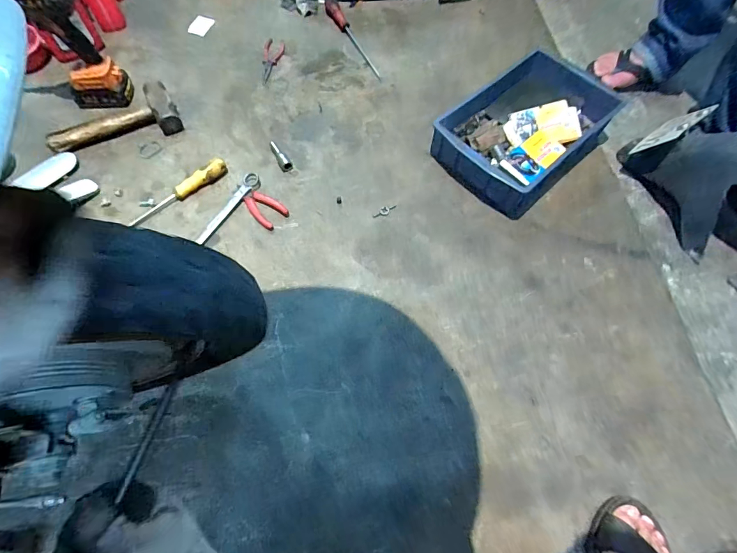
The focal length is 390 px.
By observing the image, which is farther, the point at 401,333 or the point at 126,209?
the point at 126,209

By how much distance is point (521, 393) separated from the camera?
2.094 feet

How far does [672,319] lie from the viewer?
0.717m

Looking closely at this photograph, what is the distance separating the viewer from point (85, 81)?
0.816m

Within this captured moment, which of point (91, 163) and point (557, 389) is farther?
point (91, 163)

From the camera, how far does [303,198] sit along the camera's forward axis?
2.592 feet

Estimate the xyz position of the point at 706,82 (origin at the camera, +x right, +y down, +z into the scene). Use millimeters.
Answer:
(873, -502, 997)

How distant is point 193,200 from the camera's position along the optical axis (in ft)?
2.535

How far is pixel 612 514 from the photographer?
549 millimetres

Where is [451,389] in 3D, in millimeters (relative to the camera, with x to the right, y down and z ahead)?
(137, 185, 631)

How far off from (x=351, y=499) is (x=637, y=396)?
496 mm

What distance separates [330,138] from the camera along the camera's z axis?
861 millimetres

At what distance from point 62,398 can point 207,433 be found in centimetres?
27.5

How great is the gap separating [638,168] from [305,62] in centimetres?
84.5

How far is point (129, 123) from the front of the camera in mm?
838

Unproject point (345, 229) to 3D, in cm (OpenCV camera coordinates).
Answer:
(-4.5, -9.2, 75.9)

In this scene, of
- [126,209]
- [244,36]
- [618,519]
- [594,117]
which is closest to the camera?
[618,519]

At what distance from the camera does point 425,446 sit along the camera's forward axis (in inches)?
23.57

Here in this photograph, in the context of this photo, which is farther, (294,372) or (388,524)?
(294,372)

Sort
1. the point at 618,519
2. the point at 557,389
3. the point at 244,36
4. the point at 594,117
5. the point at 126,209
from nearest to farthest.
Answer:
1. the point at 618,519
2. the point at 557,389
3. the point at 126,209
4. the point at 594,117
5. the point at 244,36

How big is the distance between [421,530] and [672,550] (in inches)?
13.70

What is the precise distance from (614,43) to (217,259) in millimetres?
1320

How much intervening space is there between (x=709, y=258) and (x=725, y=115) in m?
0.370
